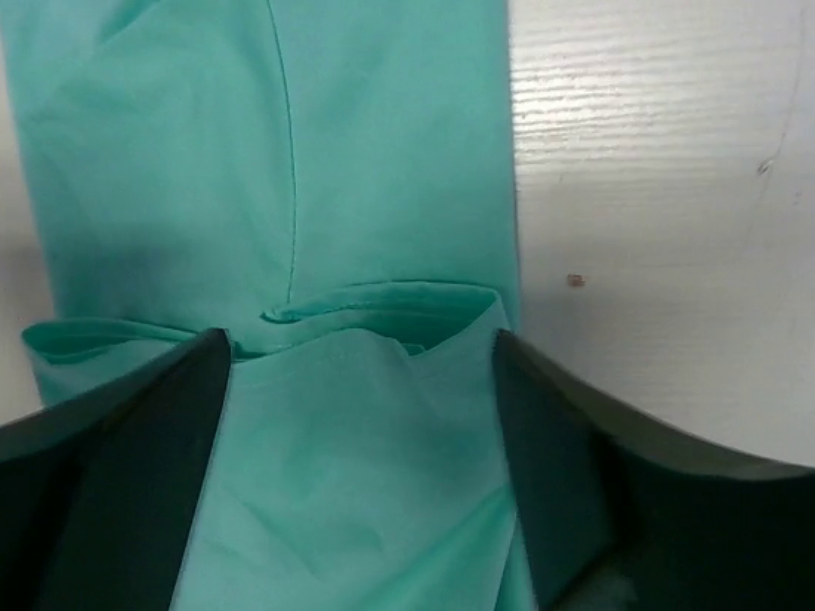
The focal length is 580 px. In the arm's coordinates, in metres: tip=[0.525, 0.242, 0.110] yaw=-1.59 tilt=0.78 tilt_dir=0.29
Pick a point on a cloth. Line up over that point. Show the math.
Cloth: at (261, 99)
Going straight down, the gripper lands at: (433, 287)
Offset right in the image ≈ -0.074 m
Offset up in the image ≈ 0.075 m
Image right, in the arm's axes = (cos(yaw), sin(yaw)) = (cos(-1.59), sin(-1.59)) = (-0.019, -1.000)
Image up, in the arm's axes = (-sin(yaw), cos(yaw)) = (1.000, -0.019)
Move = offset right · image right + offset up · image up = -0.074 · (-0.019, -1.000) + 0.075 · (1.000, -0.019) = (0.076, 0.073) m
Goal = tip + move = (0.525, 0.242) + (0.076, 0.073) = (0.601, 0.315) m
Length of the move = √(0.076² + 0.073²) = 0.105 m
Lined up before the move (within 0.02 m)? 0.105 ≥ 0.02, so no
